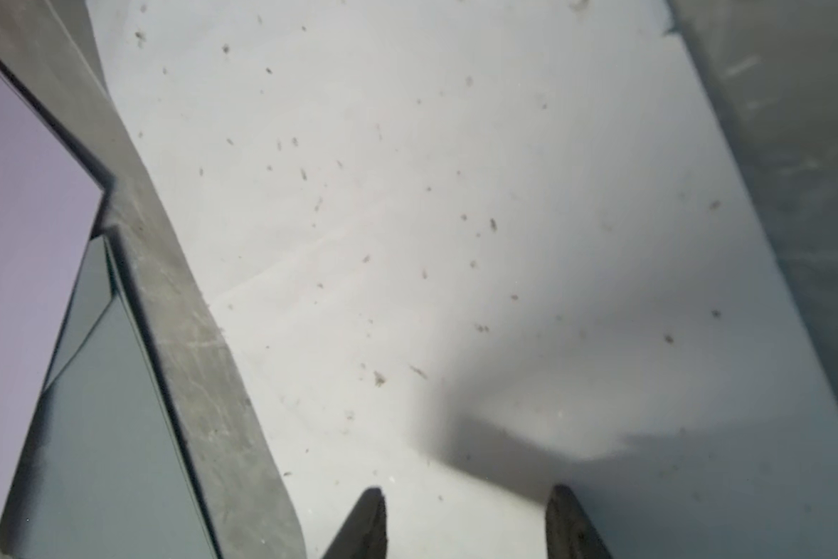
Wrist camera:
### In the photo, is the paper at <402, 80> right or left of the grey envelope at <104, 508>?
Right.

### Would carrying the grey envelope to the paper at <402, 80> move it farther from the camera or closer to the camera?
Closer.

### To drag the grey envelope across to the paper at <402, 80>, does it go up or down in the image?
Up.

